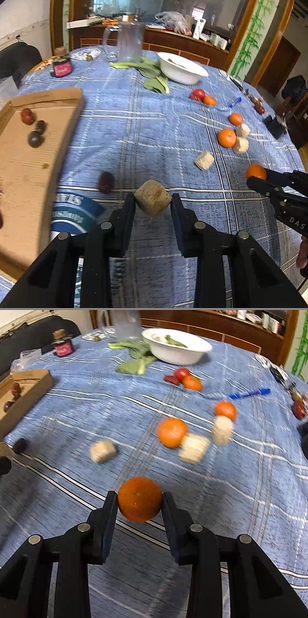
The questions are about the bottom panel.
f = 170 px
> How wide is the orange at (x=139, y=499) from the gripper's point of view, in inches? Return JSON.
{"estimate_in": 1.2}
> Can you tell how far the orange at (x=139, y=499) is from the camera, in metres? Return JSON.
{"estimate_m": 0.106}
